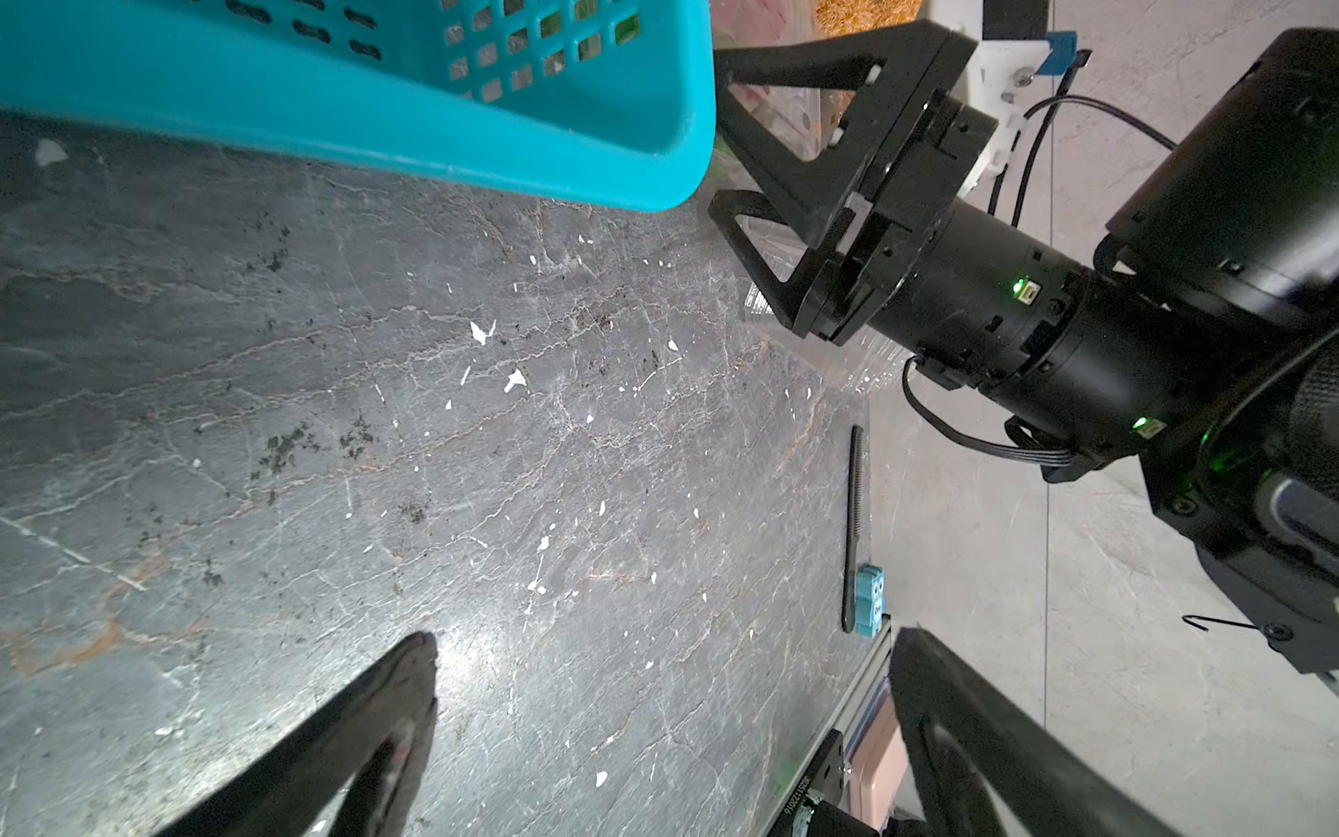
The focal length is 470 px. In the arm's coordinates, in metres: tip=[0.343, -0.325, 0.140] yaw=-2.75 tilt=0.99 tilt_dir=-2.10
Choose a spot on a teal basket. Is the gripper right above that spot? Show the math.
Teal basket: at (267, 91)
Going straight down, the gripper lands at: (412, 561)
Error right in the picture ≈ -0.064 m
Error up in the picture ≈ 0.086 m
Picture right, in the arm's axes = (cos(yaw), sin(yaw)) = (cos(-2.75), sin(-2.75)) = (-0.924, -0.382)
Picture up, in the arm's axes = (-sin(yaw), cos(yaw)) = (0.382, -0.924)
Move = error right × picture right + error up × picture up = -0.064 × (-0.924, -0.382) + 0.086 × (0.382, -0.924) = (0.092, -0.055) m
Goal = tip + move = (0.343, -0.325) + (0.092, -0.055) = (0.435, -0.380) m
Distance to move = √(0.092² + (-0.055)²) = 0.107 m
Lined up (within 0.02 m)? 0.107 ≥ 0.02, so no
